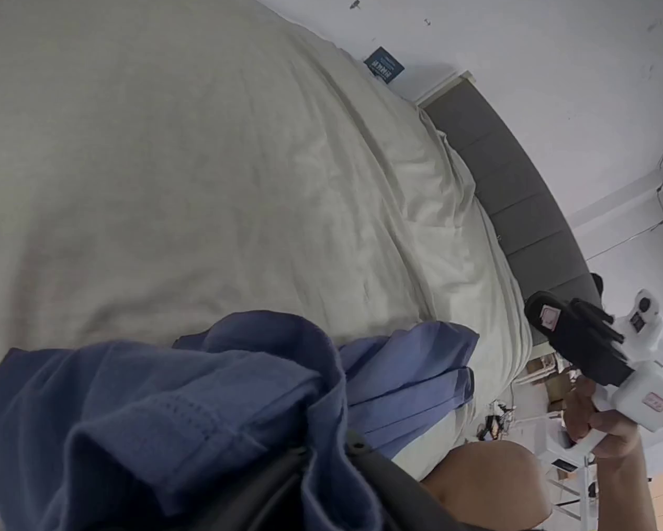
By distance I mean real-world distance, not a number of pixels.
Q: distance between point [334, 100] and point [279, 124]?
=> Approx. 23.9 cm
Which object lies further away from the lens, point [279, 124] or point [147, 145]?
=> Point [279, 124]
What's the z-distance of point [456, 165] from the camera?
=> Approx. 100.6 cm
